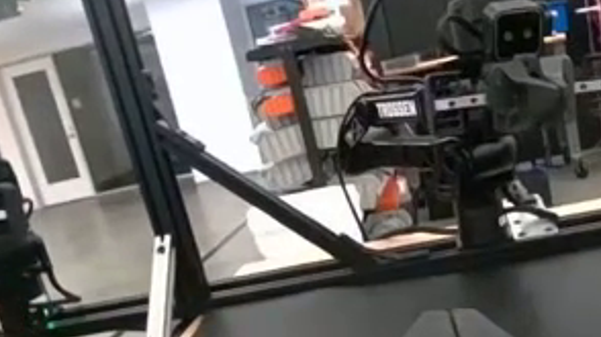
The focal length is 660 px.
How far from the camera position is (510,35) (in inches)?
22.97

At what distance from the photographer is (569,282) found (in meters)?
0.618

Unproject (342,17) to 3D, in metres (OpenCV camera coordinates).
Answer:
(0.218, -0.739, 3.318)

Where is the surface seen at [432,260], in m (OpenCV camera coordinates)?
(0.151, 0.105, 0.735)

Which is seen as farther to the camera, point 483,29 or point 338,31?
point 338,31

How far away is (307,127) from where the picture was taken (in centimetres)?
283.3

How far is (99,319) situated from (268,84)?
210.7cm

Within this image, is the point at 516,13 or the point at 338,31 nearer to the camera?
the point at 516,13

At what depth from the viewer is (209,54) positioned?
537.8 cm

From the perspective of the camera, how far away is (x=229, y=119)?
538.6cm

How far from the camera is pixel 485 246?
2.384 feet

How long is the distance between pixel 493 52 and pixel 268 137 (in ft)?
7.622

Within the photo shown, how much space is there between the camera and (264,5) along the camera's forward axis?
5.326m

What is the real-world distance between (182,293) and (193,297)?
0.043ft

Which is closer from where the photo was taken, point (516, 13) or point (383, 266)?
point (516, 13)

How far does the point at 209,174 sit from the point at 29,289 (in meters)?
0.293

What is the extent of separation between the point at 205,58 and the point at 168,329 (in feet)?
15.718

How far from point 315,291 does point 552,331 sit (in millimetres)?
323

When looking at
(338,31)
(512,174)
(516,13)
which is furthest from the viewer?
(338,31)

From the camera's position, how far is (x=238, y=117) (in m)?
5.364

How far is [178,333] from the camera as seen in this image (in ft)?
2.523

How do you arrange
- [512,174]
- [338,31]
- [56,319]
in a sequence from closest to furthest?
[512,174], [56,319], [338,31]

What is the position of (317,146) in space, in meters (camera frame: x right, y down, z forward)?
(0.084, -0.092, 2.860)
